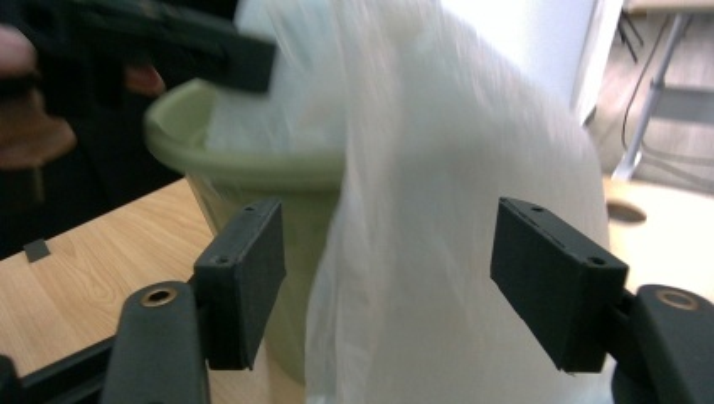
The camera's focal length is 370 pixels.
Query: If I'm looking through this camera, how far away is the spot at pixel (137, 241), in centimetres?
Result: 44.1 centimetres
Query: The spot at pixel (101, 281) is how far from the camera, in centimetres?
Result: 38.4 centimetres
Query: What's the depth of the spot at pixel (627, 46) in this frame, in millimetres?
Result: 3540 millimetres
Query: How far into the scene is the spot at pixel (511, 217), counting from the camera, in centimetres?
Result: 9.4 centimetres
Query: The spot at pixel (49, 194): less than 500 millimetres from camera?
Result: No
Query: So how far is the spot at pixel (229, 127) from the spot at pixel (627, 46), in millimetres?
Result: 4566 millimetres
